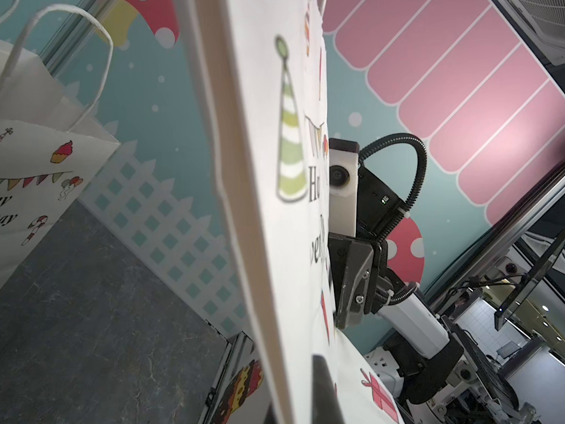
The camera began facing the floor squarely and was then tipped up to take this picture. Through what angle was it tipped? ~80°.
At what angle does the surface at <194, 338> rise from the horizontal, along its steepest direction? ~0°.
